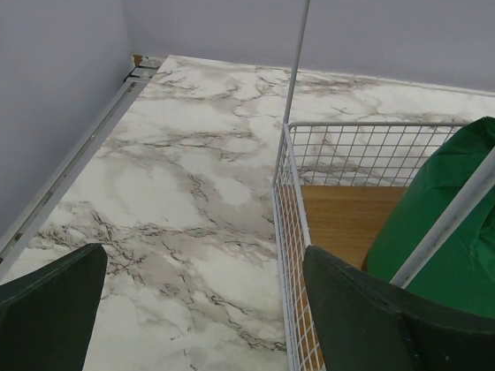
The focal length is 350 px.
The green roll sits 12.9 cm from the gripper's fingertips.
